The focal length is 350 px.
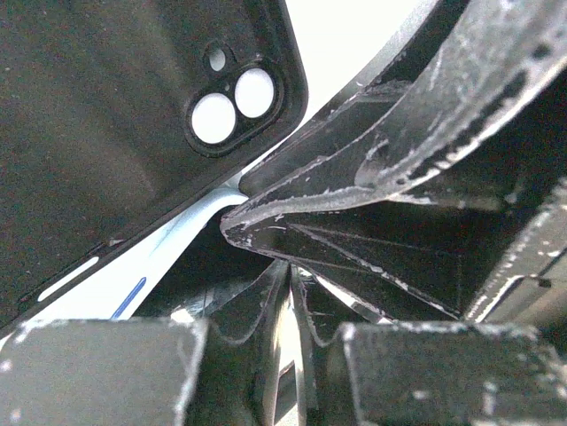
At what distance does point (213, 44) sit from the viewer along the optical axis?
98mm

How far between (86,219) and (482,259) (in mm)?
103

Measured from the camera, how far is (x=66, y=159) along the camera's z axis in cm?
8.9

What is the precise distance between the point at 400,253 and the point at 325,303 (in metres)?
0.03

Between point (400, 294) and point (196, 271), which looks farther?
point (196, 271)

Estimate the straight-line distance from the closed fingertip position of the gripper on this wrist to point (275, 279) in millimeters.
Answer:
38

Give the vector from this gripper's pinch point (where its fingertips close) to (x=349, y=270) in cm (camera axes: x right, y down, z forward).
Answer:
(2.0, -0.2, -4.7)

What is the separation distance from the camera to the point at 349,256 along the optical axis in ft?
0.33

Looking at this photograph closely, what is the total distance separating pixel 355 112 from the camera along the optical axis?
8.3 cm

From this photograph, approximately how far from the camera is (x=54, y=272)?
9.7cm

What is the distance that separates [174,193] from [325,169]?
0.05 m

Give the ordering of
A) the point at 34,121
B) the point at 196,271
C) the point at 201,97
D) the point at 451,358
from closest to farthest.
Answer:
the point at 451,358, the point at 34,121, the point at 201,97, the point at 196,271

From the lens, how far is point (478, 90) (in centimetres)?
4.2

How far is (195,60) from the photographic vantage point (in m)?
0.10

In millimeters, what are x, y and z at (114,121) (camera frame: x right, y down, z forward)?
(-46, -25, 92)

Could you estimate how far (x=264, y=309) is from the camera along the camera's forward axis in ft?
0.30

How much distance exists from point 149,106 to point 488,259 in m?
0.09

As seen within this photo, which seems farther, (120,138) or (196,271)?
(196,271)

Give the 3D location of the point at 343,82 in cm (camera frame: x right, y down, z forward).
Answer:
(2.2, -5.3, 13.7)

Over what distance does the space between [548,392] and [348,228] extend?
0.223 feet

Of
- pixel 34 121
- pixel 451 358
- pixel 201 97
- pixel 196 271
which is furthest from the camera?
pixel 196 271

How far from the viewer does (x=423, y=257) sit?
93 millimetres

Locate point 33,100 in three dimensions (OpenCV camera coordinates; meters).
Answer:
(-0.060, -0.027, 0.081)

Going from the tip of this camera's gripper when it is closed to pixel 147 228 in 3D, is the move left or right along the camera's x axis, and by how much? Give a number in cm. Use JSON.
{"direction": "left", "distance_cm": 4.1}

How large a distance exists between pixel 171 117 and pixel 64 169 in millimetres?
31
